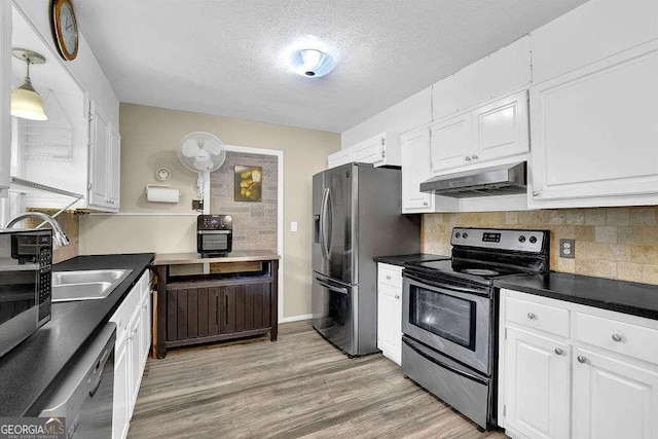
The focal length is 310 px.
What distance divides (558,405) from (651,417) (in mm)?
346

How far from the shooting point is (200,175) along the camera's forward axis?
11.1ft

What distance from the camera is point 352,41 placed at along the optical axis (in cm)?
211

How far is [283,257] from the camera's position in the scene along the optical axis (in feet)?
12.5

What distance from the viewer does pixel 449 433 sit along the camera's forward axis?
1803mm

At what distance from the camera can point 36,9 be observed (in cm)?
135

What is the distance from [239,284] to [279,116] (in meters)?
1.89

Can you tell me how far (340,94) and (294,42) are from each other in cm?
91

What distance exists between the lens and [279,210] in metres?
3.79

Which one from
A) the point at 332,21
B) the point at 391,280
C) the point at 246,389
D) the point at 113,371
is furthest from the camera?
the point at 391,280

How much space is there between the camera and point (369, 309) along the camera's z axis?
2.84m

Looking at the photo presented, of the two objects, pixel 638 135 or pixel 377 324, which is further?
pixel 377 324

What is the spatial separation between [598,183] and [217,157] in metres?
2.96

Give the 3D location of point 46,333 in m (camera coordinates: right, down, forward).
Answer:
(-0.94, 0.38, 1.05)

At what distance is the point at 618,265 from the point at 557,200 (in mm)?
487

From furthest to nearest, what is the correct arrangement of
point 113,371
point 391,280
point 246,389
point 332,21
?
point 391,280 > point 246,389 > point 332,21 > point 113,371

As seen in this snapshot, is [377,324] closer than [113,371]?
No

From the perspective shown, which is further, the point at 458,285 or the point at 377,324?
the point at 377,324

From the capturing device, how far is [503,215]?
2373mm

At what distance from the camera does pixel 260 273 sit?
3266mm

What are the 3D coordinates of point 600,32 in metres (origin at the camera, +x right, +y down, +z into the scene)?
(1.47, -1.01, 1.69)

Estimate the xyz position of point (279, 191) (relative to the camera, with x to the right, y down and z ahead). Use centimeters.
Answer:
(-60, -34, 379)

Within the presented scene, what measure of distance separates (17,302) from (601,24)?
2.86 metres
